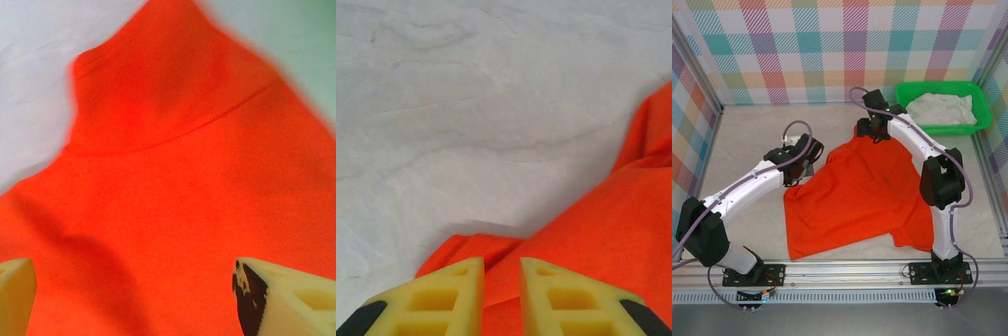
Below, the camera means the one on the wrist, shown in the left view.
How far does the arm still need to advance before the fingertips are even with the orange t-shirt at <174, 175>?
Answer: Roughly 11.7 cm ahead of the tips.
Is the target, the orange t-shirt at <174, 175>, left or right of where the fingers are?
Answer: That's right.
